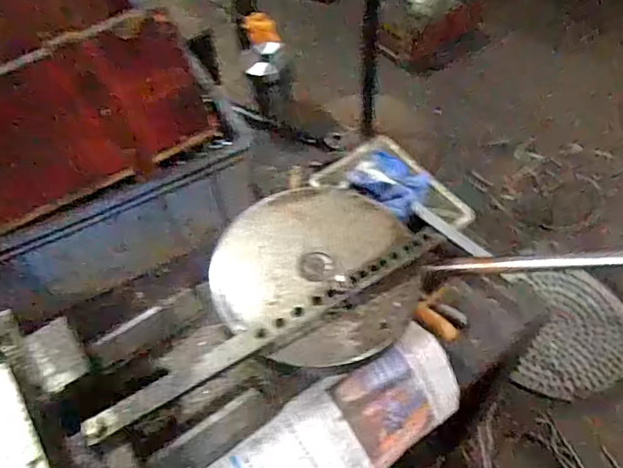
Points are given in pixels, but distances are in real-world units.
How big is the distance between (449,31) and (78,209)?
1715 mm

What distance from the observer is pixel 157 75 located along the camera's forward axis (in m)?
0.53

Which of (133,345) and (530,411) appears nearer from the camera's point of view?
(133,345)

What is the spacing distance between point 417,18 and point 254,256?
1703mm

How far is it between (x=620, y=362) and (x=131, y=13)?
128.3 cm

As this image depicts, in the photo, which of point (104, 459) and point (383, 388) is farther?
point (383, 388)

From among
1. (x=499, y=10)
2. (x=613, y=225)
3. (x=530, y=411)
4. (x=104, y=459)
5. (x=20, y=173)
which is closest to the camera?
(x=104, y=459)

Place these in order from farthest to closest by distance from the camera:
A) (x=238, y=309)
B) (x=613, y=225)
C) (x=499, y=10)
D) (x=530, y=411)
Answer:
1. (x=499, y=10)
2. (x=613, y=225)
3. (x=530, y=411)
4. (x=238, y=309)

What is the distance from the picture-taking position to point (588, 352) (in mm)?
1289

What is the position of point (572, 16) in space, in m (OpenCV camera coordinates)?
(1.196, -0.995, 2.467)

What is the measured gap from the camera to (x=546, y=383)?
1.26 m

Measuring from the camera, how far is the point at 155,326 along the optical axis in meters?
0.50

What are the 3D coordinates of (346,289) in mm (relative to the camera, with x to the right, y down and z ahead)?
(30, 49, 471)

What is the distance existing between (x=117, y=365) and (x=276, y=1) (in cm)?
215.3

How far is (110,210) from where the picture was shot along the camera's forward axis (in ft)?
1.96

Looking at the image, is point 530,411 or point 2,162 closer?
point 2,162

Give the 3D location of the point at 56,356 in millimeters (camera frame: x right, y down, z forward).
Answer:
(-219, 105, 461)

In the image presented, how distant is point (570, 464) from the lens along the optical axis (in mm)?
1179

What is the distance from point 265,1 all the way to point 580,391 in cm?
187.2

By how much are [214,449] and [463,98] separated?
1761 millimetres

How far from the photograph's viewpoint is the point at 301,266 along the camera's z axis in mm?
499

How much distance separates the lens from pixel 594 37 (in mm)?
2454

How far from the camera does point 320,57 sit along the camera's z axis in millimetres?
2320
